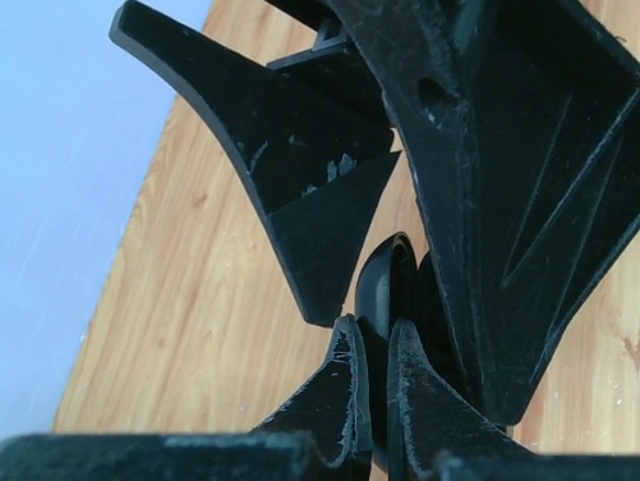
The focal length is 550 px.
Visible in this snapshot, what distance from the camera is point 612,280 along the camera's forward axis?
0.377 metres

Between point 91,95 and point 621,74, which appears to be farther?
point 91,95

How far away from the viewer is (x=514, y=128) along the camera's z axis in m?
0.107

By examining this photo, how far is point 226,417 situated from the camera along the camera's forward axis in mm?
470

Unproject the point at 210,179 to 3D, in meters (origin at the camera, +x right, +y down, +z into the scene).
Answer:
(-0.112, -0.062, 0.595)

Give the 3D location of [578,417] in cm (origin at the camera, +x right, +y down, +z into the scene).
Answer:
(17.5, 12.0, 35.1)

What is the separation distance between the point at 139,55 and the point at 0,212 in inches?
15.89

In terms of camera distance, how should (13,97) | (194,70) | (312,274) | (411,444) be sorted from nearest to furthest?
(411,444) < (194,70) < (312,274) < (13,97)

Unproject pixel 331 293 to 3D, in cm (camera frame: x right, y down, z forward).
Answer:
(0.5, 1.9, 20.1)

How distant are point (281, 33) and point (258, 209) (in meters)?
0.511

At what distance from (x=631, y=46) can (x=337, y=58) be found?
40.4cm

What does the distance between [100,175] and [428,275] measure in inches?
20.15

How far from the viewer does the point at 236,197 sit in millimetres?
570

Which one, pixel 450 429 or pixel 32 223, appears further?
pixel 32 223

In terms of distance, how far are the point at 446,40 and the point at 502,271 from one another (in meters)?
0.051

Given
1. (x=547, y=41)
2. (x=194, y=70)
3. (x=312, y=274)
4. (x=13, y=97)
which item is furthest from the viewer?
(x=13, y=97)

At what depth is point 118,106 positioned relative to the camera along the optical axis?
1.996 ft

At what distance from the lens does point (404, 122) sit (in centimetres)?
9.7

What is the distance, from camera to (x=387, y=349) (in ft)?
0.396

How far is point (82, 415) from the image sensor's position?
538mm

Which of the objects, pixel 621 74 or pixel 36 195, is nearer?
pixel 621 74

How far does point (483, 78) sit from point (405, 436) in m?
0.065

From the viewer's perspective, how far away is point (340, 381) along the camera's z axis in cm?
9.8
